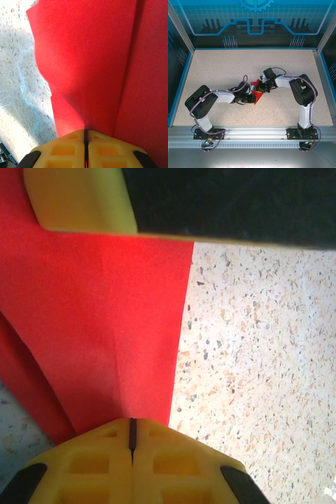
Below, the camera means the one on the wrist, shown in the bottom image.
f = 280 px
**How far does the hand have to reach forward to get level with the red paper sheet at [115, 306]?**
0.015 meters.

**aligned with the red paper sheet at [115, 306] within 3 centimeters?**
No.

